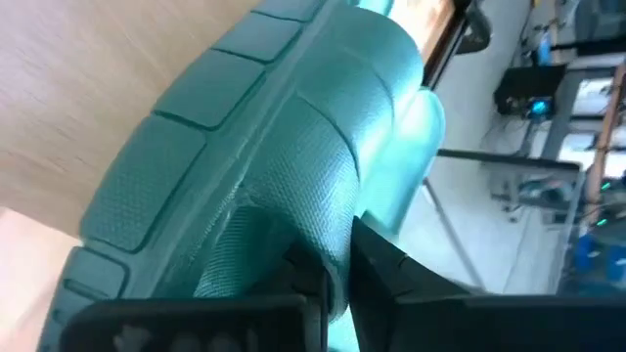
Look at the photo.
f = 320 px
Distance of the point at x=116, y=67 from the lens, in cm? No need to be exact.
Around 14 cm.

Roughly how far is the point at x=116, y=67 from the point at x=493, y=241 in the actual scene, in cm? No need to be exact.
Around 412 cm.

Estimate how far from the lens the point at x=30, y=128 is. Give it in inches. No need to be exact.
Around 5 in.

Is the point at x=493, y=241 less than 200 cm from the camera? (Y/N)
N.

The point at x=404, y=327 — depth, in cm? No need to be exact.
Around 5 cm.

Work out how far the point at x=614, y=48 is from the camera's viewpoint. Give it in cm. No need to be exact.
Around 311 cm.

